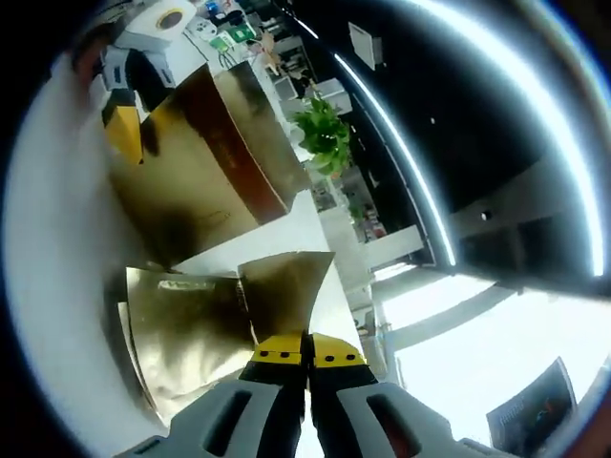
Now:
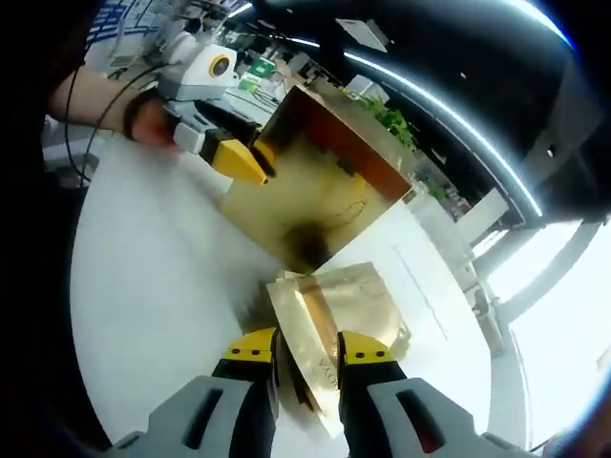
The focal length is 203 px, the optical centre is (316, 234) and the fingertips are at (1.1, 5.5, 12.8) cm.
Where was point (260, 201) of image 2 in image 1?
[140, 178]
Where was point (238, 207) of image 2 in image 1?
[122, 177]
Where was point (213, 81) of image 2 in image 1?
[156, 33]
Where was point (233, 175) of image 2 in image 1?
[118, 145]
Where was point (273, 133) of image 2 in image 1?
[168, 110]
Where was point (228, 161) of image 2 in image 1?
[116, 130]
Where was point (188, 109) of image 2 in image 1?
[116, 59]
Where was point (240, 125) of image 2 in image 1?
[159, 86]
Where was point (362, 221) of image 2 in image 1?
[231, 230]
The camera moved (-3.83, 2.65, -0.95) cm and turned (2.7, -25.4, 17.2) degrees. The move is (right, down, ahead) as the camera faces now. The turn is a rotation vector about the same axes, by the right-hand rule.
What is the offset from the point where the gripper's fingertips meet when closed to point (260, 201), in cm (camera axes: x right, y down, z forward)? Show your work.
In image 1: (140, 178)
Lens distortion: large, but it has little effect on this depth
Without the rotation = (140, 178) rotated by (-2.7, 25.4, -17.2) degrees = (254, 230)
Parallax in y = 230 - 201 = 29 px
Pixels from centre = 230 - 234 = -4 px
Depth = (focal length * move down - pixels from centre * move ahead) / parallax = (203 * 2.65 - (-4) * (-0.95)) / 29 = (537.95 - 3.8) / 29 = 534.15 / 29 = 18.4 cm
Right of the camera ~ -5.3 cm
Down from the camera ~ -3.1 cm
From the fingertips = (right, down, depth) - fingertips = (-5.3, -3.1, 18.4) - (1.1, 5.5, 12.8) = (-6.4, -8.6, 5.6) cm
If I closed now, would that point be between the fingertips? no
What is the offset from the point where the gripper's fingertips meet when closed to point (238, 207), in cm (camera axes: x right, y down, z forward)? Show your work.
In image 1: (122, 177)
Lens distortion: too large to triangulate
Estimated depth ~ 19.3 cm
Right of the camera ~ -7.9 cm
Down from the camera ~ -2.8 cm
From the fingertips = (right, down, depth) - fingertips = (-7.9, -2.8, 19.3) - (1.1, 5.5, 12.8) = (-9.0, -8.3, 6.5) cm
If I closed now, would that point be between the fingertips? no
